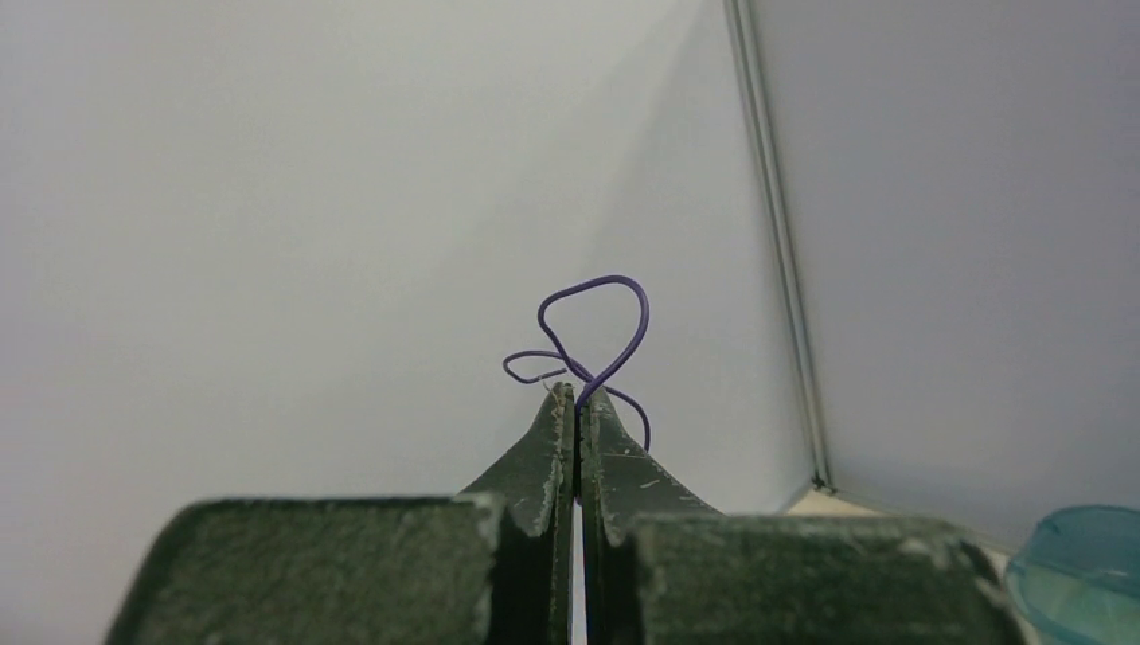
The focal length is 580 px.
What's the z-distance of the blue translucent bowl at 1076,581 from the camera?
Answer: The z-distance from the camera to the blue translucent bowl at 1076,581 is 0.74 m.
